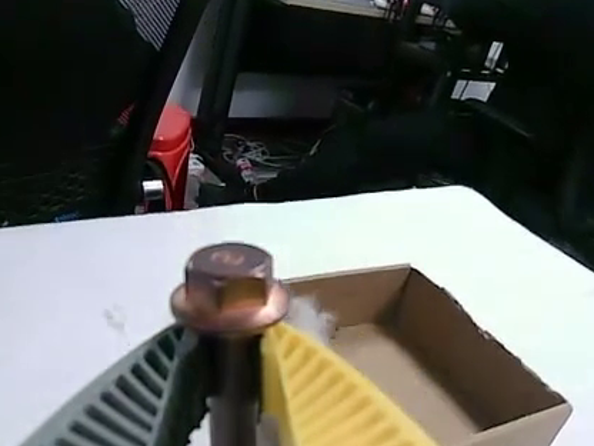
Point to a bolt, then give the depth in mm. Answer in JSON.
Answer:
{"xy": [229, 296], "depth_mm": 112}

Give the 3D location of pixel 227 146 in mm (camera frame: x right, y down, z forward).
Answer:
(-221, -244, 2051)

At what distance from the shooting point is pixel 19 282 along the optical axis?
42.5 cm

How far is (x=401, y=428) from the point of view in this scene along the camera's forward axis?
0.10m

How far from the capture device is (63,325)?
39.8cm

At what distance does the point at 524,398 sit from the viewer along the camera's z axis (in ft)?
1.31

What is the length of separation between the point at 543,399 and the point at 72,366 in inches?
10.97

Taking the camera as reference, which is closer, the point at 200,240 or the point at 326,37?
the point at 200,240

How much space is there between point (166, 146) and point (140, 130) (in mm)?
609

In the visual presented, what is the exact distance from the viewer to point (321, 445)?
0.09m

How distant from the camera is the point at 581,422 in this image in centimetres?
43.5

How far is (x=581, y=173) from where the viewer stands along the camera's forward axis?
4.888ft

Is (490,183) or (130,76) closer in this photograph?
(130,76)

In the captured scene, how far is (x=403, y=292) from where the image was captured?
0.47 m

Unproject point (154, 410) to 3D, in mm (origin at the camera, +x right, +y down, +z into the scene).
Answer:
(-22, 29, 99)

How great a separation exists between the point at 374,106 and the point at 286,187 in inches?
17.95

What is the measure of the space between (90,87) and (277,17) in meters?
1.44
